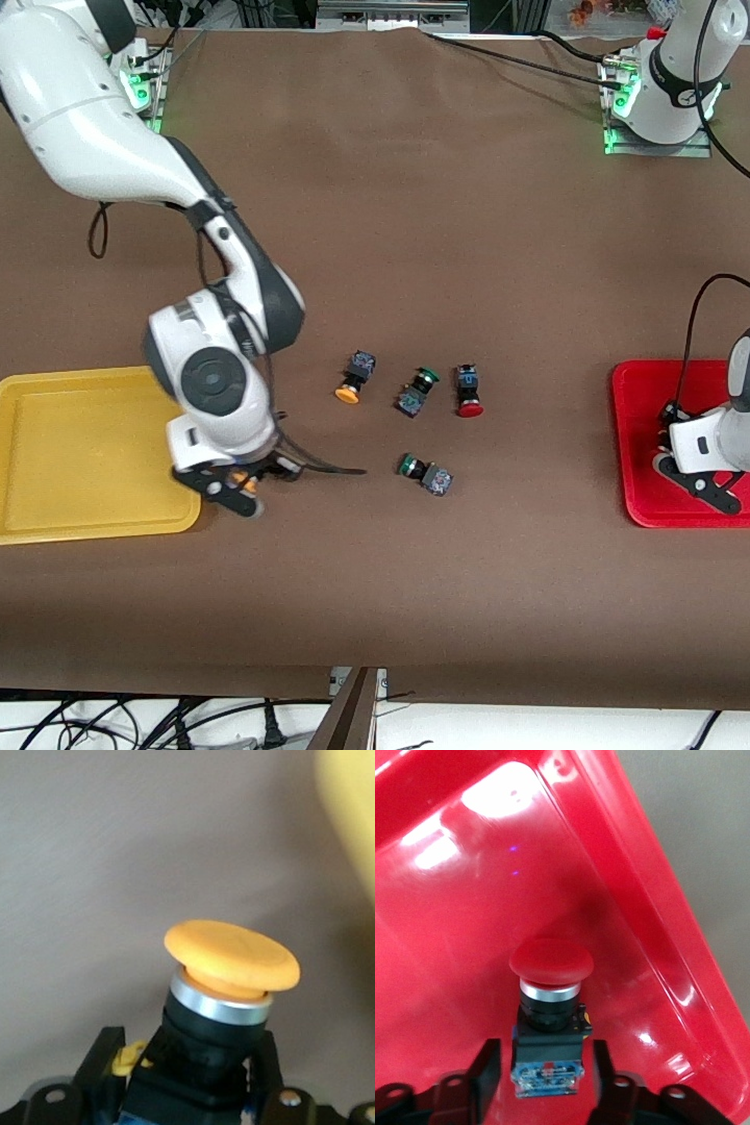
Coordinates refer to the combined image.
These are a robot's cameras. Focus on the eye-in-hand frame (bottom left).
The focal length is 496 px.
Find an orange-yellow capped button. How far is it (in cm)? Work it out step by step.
Pixel: (231, 955)
Opposite edges: (163, 939), (296, 983)
Apparent size = √((296 - 163)² + (983 - 939)²) = 140 px
True size ≈ 4.0 cm
Distance = focal length × true size / apparent size = 496 × 4.0 / 140 = 14.2 cm
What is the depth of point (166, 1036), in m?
0.143
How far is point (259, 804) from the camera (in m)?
0.203
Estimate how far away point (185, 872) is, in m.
0.206
